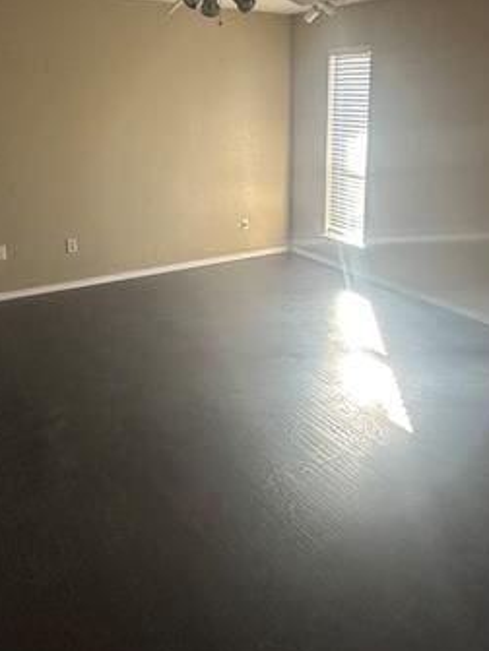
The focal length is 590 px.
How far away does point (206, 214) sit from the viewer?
582 cm

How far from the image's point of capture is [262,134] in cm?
583

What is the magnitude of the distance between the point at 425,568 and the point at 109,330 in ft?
9.35

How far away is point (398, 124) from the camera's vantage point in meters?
4.68

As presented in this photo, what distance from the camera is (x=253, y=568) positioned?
2.32 m

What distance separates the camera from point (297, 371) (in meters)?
3.79

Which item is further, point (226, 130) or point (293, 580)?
point (226, 130)

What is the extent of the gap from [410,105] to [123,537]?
377 cm

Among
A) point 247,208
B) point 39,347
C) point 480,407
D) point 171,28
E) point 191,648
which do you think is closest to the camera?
point 191,648

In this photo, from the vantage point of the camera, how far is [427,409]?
3.30m

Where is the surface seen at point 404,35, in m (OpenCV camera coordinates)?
(1.30, -2.36, 4.40)

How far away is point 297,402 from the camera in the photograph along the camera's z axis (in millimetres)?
3425

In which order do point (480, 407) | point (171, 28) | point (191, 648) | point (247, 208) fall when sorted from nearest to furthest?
1. point (191, 648)
2. point (480, 407)
3. point (171, 28)
4. point (247, 208)

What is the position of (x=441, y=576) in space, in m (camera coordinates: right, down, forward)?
(0.73, 0.89, 2.24)

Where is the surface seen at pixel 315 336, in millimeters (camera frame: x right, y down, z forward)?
(535, 39, 4297)

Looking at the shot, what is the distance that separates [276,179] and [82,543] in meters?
4.44

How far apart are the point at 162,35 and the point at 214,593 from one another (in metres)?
4.49

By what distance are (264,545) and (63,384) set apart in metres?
1.78

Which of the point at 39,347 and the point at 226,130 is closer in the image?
the point at 39,347

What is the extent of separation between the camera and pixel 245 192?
19.6ft

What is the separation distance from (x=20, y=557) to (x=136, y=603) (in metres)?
0.52

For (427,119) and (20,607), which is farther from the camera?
(427,119)

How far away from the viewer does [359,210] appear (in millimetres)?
5435
